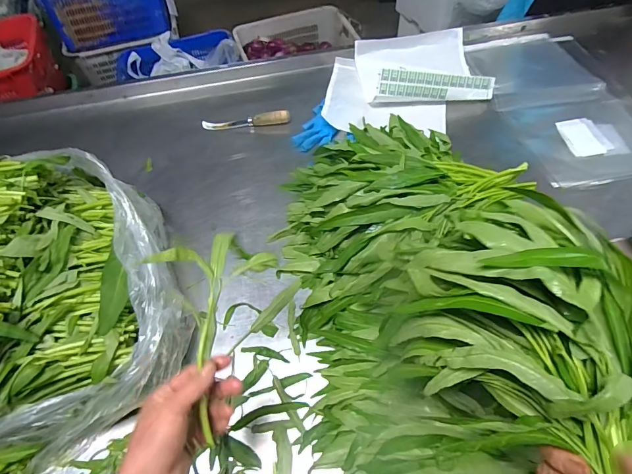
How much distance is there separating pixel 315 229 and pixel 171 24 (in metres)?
1.840

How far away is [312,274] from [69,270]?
35.4cm

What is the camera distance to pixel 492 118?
850 millimetres

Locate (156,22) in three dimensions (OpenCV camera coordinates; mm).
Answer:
(-787, -1056, 1857)

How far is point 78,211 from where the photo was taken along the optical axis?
57.2cm

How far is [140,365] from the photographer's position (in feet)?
1.538

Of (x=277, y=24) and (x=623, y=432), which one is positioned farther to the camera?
(x=277, y=24)

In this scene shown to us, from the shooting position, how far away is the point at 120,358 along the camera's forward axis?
0.461 m

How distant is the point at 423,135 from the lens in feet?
2.670

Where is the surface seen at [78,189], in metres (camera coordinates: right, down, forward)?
(-0.395, -0.079, 0.628)

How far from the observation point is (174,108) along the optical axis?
2.971 ft

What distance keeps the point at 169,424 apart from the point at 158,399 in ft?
0.104

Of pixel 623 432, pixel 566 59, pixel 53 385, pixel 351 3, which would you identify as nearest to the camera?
pixel 623 432

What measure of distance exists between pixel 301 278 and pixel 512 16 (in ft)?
3.377

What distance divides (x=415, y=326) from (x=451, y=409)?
0.182m

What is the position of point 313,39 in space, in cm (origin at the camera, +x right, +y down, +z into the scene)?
(-1.6, -107.6, 205.7)

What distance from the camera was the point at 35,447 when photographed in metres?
0.484

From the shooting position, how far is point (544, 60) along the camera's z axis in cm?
94.7

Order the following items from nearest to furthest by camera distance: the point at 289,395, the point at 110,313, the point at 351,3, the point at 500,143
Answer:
the point at 110,313, the point at 289,395, the point at 500,143, the point at 351,3

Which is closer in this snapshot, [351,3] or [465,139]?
[465,139]

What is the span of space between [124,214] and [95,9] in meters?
1.789

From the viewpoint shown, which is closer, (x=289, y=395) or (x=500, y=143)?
(x=289, y=395)

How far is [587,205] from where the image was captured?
2.327 ft
